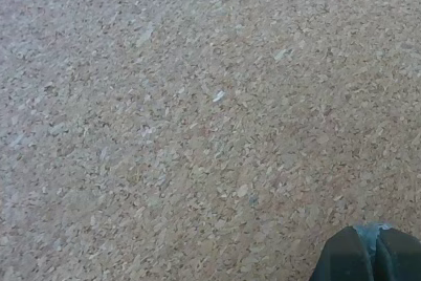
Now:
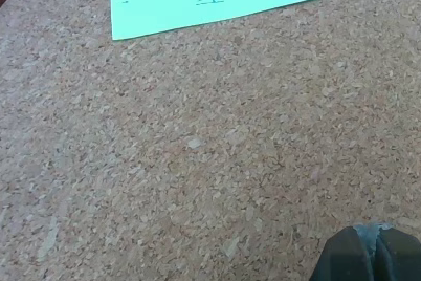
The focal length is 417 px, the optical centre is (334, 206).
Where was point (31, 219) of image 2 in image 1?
[134, 22]
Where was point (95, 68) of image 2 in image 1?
out of view
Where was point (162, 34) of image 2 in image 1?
out of view
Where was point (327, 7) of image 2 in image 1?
out of view
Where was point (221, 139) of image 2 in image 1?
out of view
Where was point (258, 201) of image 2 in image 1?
[304, 30]
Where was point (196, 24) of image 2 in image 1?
out of view
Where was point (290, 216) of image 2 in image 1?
[327, 41]
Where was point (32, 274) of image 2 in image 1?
[131, 53]
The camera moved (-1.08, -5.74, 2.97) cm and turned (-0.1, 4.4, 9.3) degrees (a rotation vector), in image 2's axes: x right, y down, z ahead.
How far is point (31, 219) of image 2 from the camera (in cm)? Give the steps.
Match in image 1: (134, 22)
Lens distortion: too large to triangulate
Estimated depth ≈ 11.2 cm
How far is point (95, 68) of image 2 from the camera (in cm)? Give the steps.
Match in image 1: out of view, so can't triangulate
Estimated depth ≈ 13.8 cm
